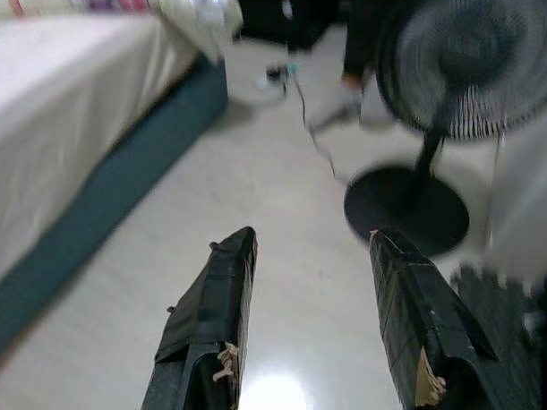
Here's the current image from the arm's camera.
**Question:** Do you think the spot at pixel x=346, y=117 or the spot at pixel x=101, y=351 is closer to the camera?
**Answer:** The spot at pixel x=101, y=351.

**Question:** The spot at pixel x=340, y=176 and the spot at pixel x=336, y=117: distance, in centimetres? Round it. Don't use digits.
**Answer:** Twenty-six centimetres.

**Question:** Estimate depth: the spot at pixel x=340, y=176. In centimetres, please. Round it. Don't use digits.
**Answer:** One hundred seven centimetres.

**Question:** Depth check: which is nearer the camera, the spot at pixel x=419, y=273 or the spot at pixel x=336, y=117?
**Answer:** The spot at pixel x=419, y=273.

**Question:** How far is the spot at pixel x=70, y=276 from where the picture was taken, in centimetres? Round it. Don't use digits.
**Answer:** Ninety-one centimetres.

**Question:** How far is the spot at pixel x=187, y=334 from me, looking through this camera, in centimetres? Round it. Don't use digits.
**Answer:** Seven centimetres.

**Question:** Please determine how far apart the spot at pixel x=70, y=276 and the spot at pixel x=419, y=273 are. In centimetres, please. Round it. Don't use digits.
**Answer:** One hundred centimetres.

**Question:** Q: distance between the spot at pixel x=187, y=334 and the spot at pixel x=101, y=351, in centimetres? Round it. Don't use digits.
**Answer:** Eighty-nine centimetres.

